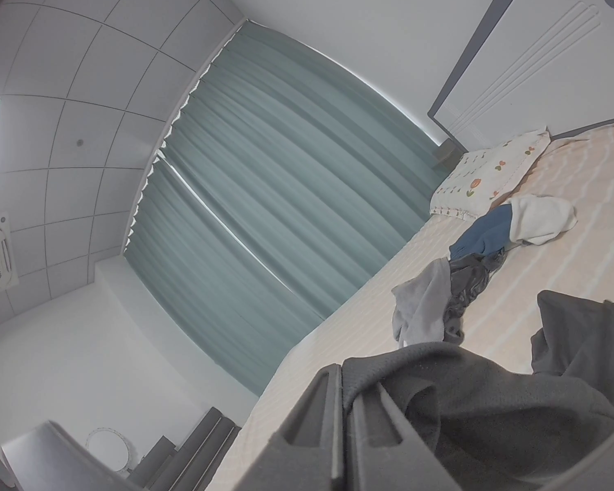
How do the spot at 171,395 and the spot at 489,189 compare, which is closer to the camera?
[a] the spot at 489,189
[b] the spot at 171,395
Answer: [a] the spot at 489,189
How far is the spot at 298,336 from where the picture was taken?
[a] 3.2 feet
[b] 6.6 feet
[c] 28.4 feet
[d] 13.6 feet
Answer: [b] 6.6 feet
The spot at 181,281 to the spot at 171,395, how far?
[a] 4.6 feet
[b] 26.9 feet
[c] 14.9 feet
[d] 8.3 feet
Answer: [a] 4.6 feet
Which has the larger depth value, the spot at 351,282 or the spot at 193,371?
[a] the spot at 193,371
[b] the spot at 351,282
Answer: [a] the spot at 193,371
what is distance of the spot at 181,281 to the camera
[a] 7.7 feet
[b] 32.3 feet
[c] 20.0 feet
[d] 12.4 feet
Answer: [a] 7.7 feet
